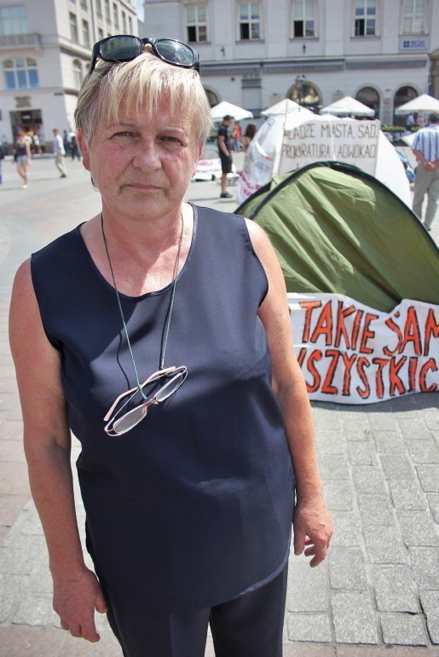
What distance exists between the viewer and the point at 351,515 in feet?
8.93

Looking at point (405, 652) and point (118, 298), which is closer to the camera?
point (118, 298)

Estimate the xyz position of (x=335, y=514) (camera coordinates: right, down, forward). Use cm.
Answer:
(57, 91, 274)

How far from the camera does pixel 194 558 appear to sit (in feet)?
4.10

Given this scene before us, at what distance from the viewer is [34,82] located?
41.0m

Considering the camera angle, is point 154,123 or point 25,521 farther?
point 25,521

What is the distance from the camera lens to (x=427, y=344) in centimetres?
377

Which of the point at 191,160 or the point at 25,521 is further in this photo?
the point at 25,521

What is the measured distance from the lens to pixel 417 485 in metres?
2.90

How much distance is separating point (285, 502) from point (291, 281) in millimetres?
2561

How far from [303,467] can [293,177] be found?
9.26ft

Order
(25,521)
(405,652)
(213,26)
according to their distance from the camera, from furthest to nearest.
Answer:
(213,26), (25,521), (405,652)

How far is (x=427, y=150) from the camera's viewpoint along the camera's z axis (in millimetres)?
8522

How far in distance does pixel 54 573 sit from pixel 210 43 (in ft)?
136

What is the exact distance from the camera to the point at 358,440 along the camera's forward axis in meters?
3.38

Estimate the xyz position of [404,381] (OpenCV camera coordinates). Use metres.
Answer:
(1.26, 0.36, 3.82)

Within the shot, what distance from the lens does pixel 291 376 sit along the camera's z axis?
4.82ft

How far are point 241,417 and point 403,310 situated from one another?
9.19 ft

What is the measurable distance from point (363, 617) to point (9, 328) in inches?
69.3

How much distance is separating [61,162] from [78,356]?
19.8m

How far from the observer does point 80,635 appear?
136 centimetres

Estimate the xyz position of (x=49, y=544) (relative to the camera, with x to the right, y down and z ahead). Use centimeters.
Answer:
(-41, 52, 135)

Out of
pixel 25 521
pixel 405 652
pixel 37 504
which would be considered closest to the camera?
pixel 37 504
